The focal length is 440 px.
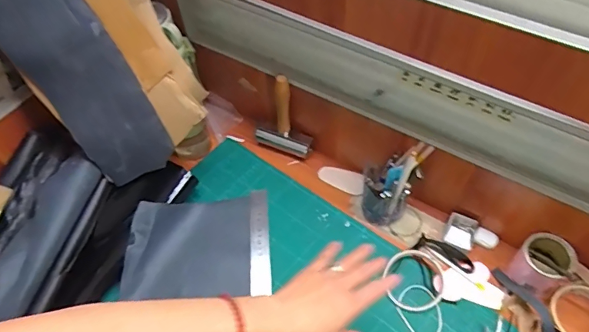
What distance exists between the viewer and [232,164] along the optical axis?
795 mm

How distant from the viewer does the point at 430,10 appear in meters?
0.48

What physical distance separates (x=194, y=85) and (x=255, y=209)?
0.22m

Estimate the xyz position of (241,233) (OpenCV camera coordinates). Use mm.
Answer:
(-84, 107, 698)

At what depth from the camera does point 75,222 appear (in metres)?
0.67

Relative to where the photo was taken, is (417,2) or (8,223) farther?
(8,223)

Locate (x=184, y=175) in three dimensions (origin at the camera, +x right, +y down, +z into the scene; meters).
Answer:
(-0.176, 0.015, 0.708)

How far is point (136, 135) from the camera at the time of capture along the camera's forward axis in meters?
0.65

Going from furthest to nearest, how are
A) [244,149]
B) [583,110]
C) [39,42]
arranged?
1. [244,149]
2. [39,42]
3. [583,110]

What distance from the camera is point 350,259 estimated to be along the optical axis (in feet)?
1.72

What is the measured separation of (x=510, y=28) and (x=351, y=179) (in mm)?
362

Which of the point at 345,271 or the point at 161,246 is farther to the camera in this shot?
the point at 161,246

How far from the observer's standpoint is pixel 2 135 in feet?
2.27

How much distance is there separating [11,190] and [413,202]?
640mm

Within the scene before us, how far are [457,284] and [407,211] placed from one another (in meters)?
0.13

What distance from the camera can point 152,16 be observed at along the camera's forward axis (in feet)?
2.11

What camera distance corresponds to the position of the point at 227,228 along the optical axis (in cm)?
70.4

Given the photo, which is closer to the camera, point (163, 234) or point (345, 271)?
point (345, 271)

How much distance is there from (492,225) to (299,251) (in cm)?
30.2

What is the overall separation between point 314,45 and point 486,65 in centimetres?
27.5

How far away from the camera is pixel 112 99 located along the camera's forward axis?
2.171ft

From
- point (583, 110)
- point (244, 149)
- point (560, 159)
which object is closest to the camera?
point (583, 110)

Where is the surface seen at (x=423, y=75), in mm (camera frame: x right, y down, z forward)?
(161, -113, 554)
